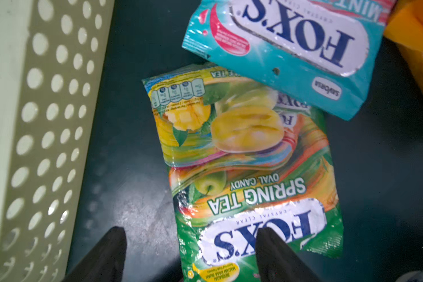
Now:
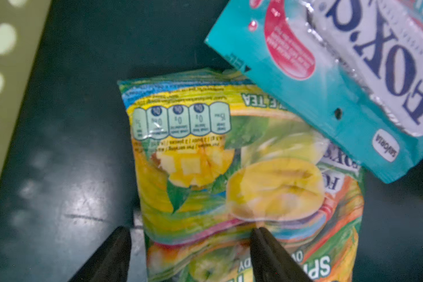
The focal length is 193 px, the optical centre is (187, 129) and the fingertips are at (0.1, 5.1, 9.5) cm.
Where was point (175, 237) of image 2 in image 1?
[183, 162]
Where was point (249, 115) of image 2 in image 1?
[216, 83]
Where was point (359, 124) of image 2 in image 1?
[296, 76]
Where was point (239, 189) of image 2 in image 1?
[219, 130]
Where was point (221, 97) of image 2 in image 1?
[198, 76]
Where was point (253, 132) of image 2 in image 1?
[220, 92]
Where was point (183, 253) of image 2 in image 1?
[189, 173]
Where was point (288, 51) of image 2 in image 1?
[229, 40]
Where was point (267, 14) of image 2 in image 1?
[210, 24]
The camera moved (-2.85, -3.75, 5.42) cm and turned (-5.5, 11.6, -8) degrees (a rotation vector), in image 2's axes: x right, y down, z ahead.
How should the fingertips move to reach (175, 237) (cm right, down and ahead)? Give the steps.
Match in image 1: (183, 162)
Lens distortion: small
Corrected for the turn = (183, 162) rotated by (5.5, -11.6, 8) degrees = (140, 140)
Disparity in y = 140 - 237 = -97 px
Pixels from centre = 140 - 129 = 11 px
Depth = (focal length × move down - pixels from centre × move ahead) / disparity = (193 × (-3.75) - 11 × 5.42) / (-97) = (-723.75 - 59.62) / (-97) = -783.37 / (-97) = 8.1 cm
Right of the camera ≈ -0.5 cm
Down from the camera ≈ 4.3 cm
Offset = (right, down, depth) - fingertips = (-0.5, 4.3, 8.1) - (0.1, 5.1, 9.5) = (-0.6, -0.8, -1.4) cm
Between the fingers? maybe
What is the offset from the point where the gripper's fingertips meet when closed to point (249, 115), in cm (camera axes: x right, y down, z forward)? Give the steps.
Match in image 1: (216, 83)
Lens distortion: small
Corrected for the turn = (216, 83) rotated by (5.5, -11.6, 8) degrees = (185, 66)
Disparity in x = 185 - 249 = -64 px
Pixels from centre = 185 - 187 = -2 px
Depth = (focal length × move right - pixels from centre × move ahead) / disparity = (193 × (-2.85) - (-2) × 5.42) / (-64) = (-550.05 - (-10.84)) / (-64) = -539.21 / (-64) = 8.4 cm
Right of the camera = (x - centre x) × depth / focal length = (249 - 187) × 8.4 / 193 = 2.7 cm
Down from the camera = (y - centre y) × depth / focal length = (115 - 129) × 8.4 / 193 = -0.6 cm
Offset = (right, down, depth) - fingertips = (2.7, -0.6, 8.4) - (0.1, 5.1, 9.5) = (2.6, -5.7, -1.1) cm
Between the fingers? no
